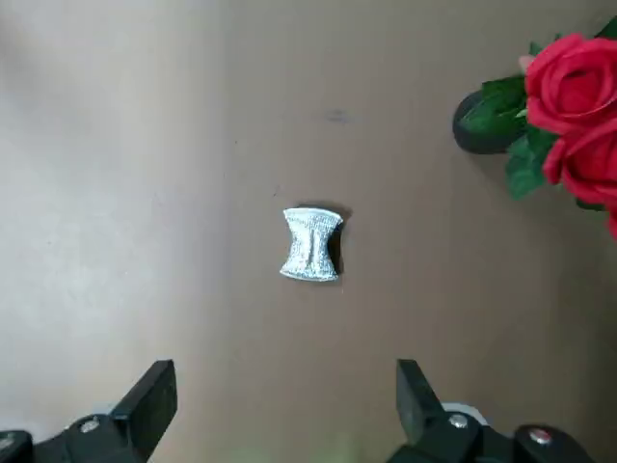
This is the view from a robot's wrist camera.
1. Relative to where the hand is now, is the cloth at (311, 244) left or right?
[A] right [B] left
A
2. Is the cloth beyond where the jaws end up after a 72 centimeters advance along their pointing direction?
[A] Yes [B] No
B
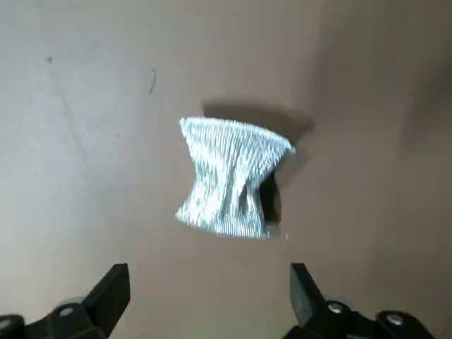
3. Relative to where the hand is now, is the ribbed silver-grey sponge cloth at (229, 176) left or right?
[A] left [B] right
B
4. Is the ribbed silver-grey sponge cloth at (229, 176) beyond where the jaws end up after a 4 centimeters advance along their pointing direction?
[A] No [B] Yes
B
